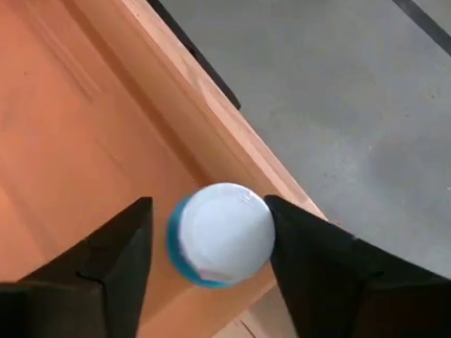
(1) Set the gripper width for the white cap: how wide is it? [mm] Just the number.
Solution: 25
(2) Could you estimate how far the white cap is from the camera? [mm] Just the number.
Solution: 91
